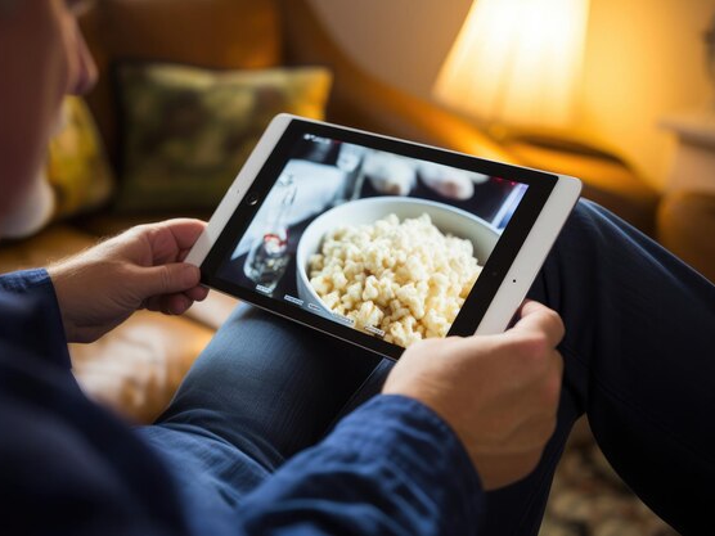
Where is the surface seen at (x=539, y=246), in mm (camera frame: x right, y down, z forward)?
(178, -21, 691)

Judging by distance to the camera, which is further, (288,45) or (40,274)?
(288,45)

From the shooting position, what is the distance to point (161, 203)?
1.60 metres

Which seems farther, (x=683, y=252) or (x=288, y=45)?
(x=288, y=45)

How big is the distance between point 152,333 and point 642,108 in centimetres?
134

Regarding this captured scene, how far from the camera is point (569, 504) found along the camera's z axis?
1347mm

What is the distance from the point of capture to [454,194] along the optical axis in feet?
2.56

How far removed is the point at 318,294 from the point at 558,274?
0.26 meters

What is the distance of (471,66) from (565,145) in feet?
1.12

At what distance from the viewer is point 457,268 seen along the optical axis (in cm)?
72

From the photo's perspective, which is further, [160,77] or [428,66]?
[428,66]

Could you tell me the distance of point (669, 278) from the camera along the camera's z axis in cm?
74

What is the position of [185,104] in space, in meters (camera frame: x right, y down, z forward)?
(-0.38, -0.37, 1.56)

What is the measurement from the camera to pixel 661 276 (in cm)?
74

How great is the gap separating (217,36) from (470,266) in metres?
1.25

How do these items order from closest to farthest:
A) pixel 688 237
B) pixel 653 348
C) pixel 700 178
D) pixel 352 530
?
pixel 352 530
pixel 653 348
pixel 688 237
pixel 700 178

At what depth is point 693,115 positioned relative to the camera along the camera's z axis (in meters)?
1.62

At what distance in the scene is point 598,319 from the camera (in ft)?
2.44

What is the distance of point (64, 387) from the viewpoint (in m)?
0.39

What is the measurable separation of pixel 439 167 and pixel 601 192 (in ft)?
2.91

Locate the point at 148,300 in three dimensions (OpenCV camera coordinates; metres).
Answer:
(-0.25, 0.04, 0.85)

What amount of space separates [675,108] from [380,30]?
87cm

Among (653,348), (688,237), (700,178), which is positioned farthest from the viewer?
(700,178)
